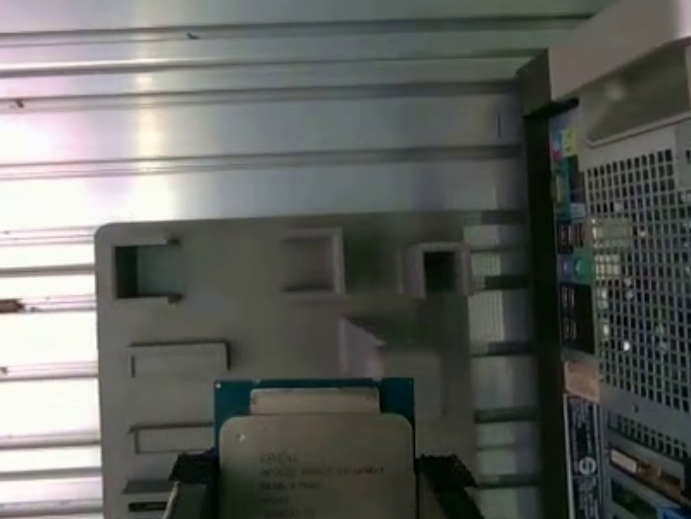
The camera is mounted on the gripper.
- Check whether the cpu near (316, 506) lies at a greater depth than the grey fixture plate near (295, 299).
= No.
- What's the depth of the spot at pixel (159, 342) in this frame? Answer in metres. Roughly is fine. Digits only.
= 0.39
- Guess how far the spot at pixel (168, 364) is from the lens. Answer in metres. Roughly is fine. Digits only.
= 0.38
- Guess how far the spot at pixel (598, 433) is from the lens. Answer in metres. Roughly is fine. Digits only.
= 0.41
- what is distance of the spot at pixel (507, 378) to the camera
Answer in metres. Roughly is fine. Digits only.
= 0.42
